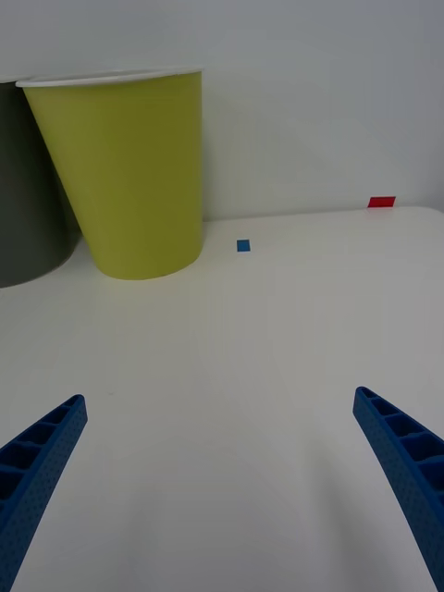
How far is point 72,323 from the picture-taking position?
407 mm

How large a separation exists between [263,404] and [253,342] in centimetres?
7.7

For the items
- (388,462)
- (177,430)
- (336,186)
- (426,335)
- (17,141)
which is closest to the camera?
(388,462)

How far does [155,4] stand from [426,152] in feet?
1.480

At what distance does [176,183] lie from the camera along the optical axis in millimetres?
418

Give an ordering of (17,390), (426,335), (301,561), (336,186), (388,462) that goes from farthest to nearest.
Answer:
(336,186)
(426,335)
(17,390)
(301,561)
(388,462)

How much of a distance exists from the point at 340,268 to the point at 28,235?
1.325 feet

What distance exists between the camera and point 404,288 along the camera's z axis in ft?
1.395

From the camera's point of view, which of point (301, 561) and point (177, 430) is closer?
point (301, 561)

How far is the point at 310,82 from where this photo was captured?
1.676 feet

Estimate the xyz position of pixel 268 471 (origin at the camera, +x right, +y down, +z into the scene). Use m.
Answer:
(0.035, 0.121, 0.253)

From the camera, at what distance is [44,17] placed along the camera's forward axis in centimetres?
46.2

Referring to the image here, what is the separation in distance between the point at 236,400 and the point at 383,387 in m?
0.126

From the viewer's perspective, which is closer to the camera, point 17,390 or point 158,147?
point 17,390

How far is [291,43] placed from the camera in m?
0.484

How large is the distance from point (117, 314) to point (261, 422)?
0.694ft

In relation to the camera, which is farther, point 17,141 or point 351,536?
point 17,141

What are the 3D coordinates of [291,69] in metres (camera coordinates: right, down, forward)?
(0.103, -0.319, 0.501)

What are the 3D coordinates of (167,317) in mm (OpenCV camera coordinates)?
(-56, 21, 405)

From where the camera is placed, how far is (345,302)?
40.9 centimetres

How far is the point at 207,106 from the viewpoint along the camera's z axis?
526 millimetres

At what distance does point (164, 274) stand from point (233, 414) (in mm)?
239

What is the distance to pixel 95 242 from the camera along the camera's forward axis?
45.9 centimetres
